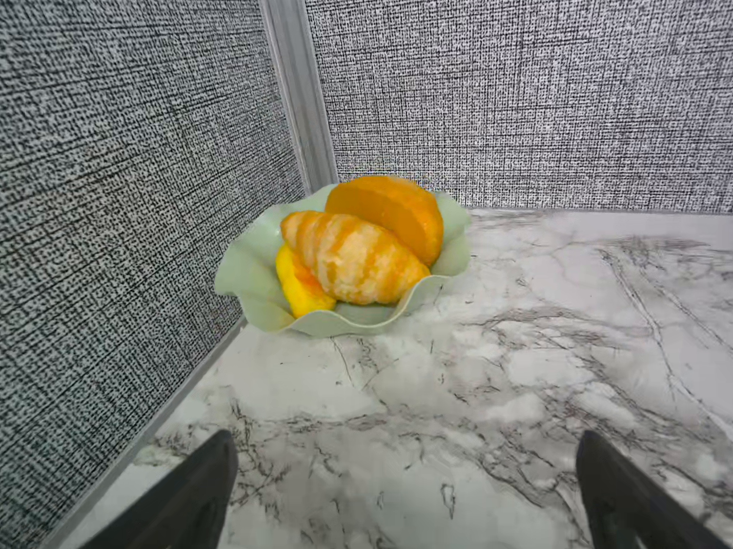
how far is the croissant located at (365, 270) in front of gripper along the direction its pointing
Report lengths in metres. I'd say 0.164 m.
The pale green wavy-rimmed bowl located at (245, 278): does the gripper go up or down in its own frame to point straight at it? You'd move down.
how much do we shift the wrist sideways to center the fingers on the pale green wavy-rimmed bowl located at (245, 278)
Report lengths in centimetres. It's 11.6 cm left.
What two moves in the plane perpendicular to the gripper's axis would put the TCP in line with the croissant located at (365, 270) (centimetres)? Shift 2.2 cm left and 4.3 cm down.
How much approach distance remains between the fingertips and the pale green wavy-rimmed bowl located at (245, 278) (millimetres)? Around 167 mm to go.
